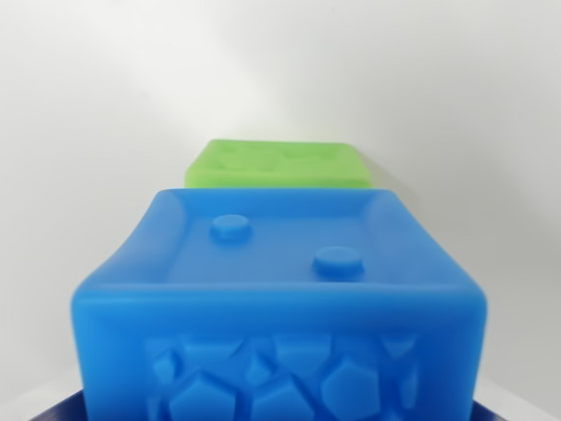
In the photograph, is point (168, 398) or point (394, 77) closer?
point (168, 398)

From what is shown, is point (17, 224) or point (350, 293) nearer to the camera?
point (350, 293)

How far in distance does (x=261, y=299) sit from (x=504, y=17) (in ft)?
0.50

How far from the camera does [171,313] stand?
0.07 m

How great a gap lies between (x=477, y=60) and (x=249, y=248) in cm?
13.2

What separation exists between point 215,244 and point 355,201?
3.5 cm

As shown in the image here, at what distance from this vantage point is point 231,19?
0.564 feet

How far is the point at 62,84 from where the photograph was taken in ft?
0.59

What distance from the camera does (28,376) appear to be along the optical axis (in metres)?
0.21

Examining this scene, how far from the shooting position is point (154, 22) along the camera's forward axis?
0.17m

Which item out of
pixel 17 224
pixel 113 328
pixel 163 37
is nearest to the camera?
pixel 113 328

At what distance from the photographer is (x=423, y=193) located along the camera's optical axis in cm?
18.9

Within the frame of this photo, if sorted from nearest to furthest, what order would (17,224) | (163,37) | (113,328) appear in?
1. (113,328)
2. (163,37)
3. (17,224)

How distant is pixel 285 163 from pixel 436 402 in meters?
0.09

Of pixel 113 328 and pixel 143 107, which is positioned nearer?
pixel 113 328

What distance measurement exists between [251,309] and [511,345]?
17.8 centimetres

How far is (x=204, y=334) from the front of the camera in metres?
0.07

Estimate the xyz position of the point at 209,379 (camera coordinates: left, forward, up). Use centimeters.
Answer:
(1.0, 7.0, -2.4)

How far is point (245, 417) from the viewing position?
0.236ft

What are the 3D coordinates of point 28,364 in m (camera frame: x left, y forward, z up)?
(0.107, 0.213, -0.066)

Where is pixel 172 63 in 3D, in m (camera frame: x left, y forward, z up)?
(0.038, 0.176, 0.052)

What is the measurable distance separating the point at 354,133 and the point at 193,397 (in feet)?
0.43

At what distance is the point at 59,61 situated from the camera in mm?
177
